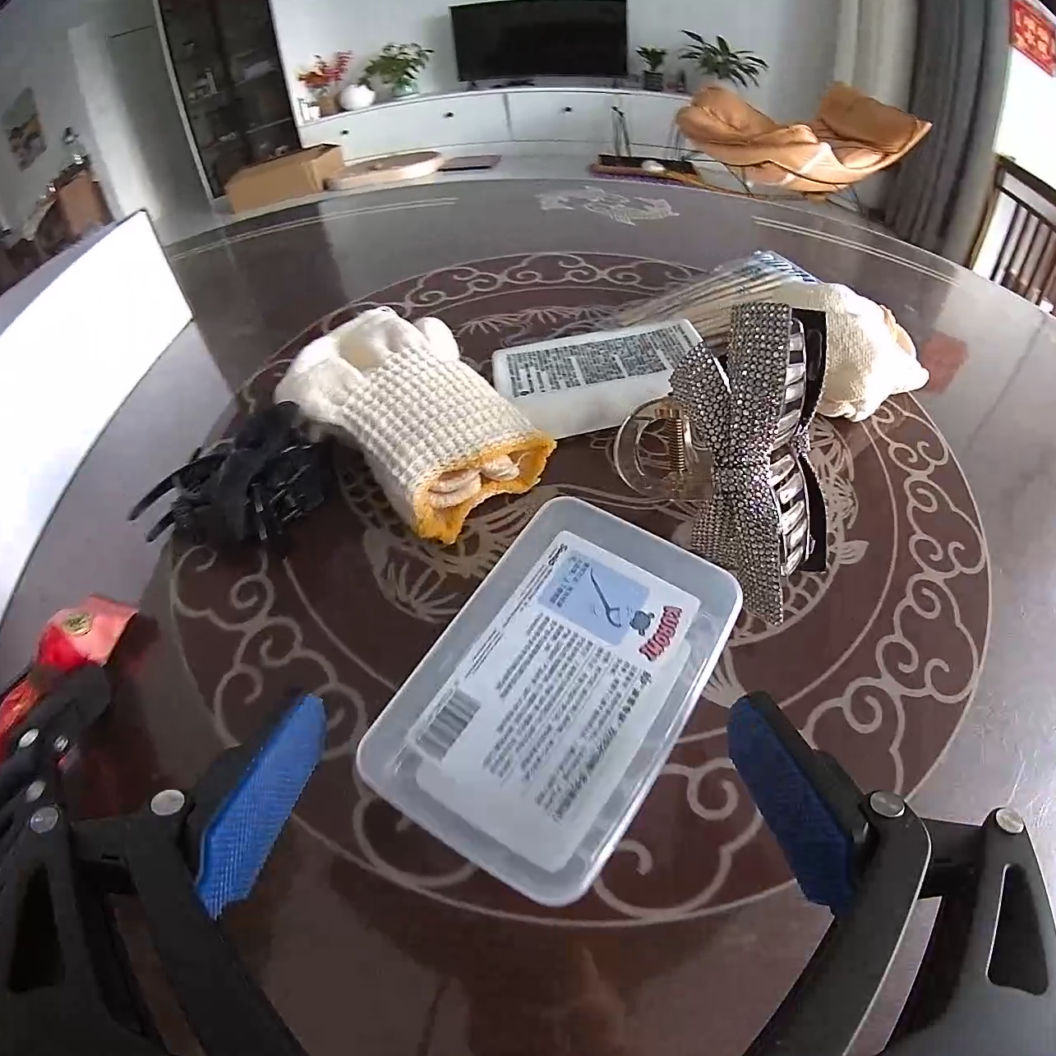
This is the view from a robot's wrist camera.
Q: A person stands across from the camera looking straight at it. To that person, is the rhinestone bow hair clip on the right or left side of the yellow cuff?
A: left
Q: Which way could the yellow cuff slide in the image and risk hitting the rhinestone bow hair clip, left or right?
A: right
